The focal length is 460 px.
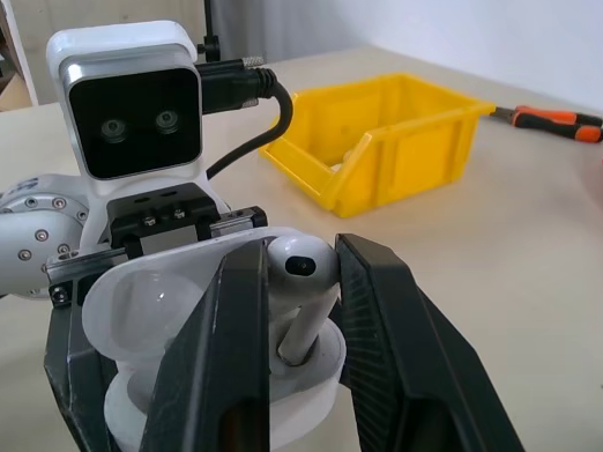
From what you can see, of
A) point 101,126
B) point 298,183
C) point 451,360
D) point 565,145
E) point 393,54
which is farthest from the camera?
point 393,54

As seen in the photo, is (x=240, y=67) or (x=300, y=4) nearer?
(x=240, y=67)

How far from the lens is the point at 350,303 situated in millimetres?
86

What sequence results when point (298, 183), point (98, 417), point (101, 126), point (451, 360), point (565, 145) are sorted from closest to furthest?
point (451, 360), point (98, 417), point (101, 126), point (298, 183), point (565, 145)

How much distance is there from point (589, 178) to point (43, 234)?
0.482 meters

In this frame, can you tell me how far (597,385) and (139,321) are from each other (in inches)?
10.39

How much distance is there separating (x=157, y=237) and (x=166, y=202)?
0.046 ft

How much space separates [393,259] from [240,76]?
4.46 inches

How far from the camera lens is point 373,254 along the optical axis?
0.086m

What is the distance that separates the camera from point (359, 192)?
0.381 metres

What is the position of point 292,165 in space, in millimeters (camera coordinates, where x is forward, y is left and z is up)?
(413, 8, 54)

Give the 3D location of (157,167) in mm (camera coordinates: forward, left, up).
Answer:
(166, 53, 22)

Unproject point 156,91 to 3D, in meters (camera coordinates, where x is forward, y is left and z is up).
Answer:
(0.146, 0.047, 0.044)

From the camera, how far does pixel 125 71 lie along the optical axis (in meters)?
0.138

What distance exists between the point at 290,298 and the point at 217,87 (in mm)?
103

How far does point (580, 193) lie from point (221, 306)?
462mm

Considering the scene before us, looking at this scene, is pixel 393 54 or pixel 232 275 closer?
pixel 232 275

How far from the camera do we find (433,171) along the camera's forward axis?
16.69 inches

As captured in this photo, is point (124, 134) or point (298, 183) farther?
point (298, 183)

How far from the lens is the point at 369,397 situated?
71 millimetres

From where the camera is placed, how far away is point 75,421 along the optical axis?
0.352ft

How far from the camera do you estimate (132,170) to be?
0.162 meters

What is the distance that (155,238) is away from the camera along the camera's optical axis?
15.3cm
